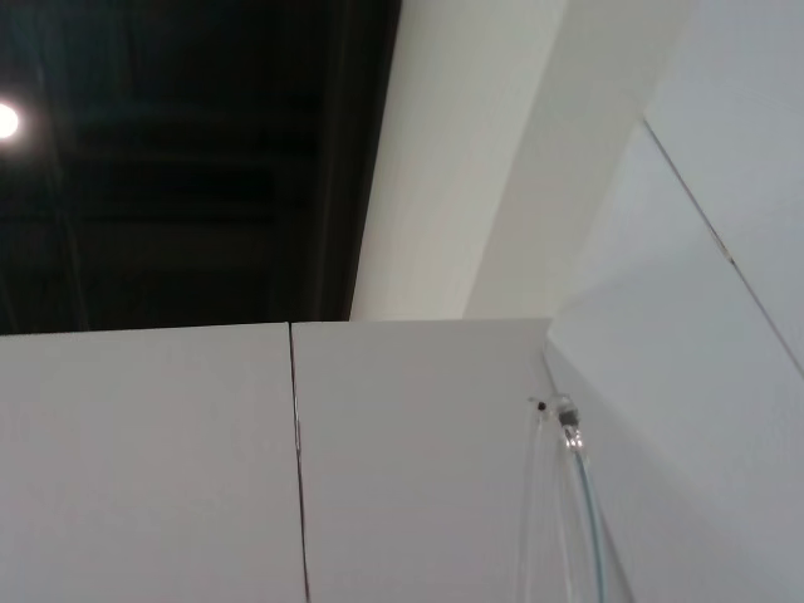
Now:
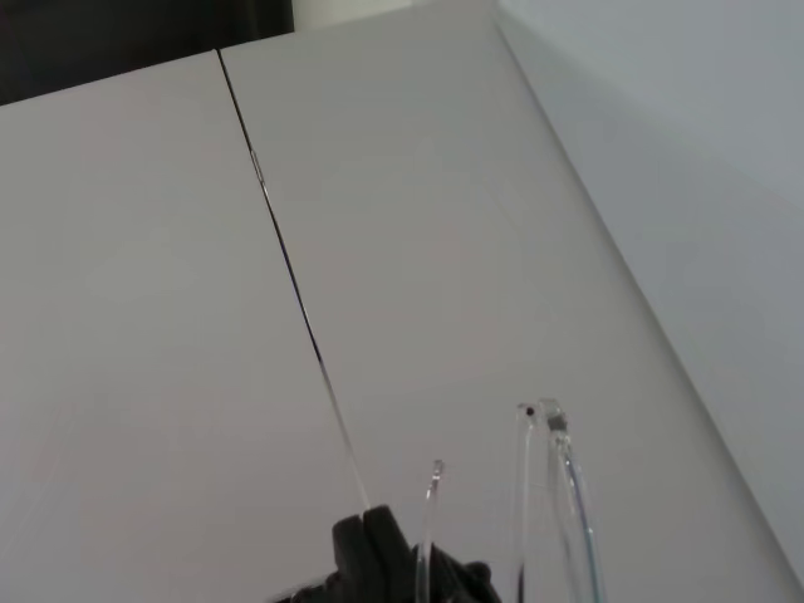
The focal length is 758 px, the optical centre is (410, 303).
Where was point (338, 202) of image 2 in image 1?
[365, 491]
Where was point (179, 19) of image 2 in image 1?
[253, 258]
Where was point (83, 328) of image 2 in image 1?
[86, 569]
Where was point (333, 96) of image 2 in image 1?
[383, 386]
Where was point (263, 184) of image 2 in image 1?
[298, 457]
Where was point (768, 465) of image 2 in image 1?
out of view
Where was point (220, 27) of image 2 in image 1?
[288, 272]
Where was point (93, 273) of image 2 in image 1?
[114, 513]
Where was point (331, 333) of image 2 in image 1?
out of view
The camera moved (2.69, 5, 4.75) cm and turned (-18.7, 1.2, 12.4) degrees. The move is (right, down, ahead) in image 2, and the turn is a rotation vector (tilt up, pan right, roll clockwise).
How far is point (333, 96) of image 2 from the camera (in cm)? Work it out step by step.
Same point in image 1: (383, 386)
Lens distortion: small
Corrected for the turn = (383, 386) rotated by (18.7, -1.2, -12.4) degrees = (358, 143)
Disparity in y = 143 - 96 = 47 px
Pixels from centre = 143 - 303 = -160 px
Depth = (focal length × move down - pixels from centre × move ahead) / disparity = (758 × 5 - (-160) × 4.75) / 47 = (3790 - (-760)) / 47 = 4550 / 47 = 96.8 cm
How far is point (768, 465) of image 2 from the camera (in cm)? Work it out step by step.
Same point in image 1: out of view, so can't triangulate
Depth by eye ≈ 70.7 cm
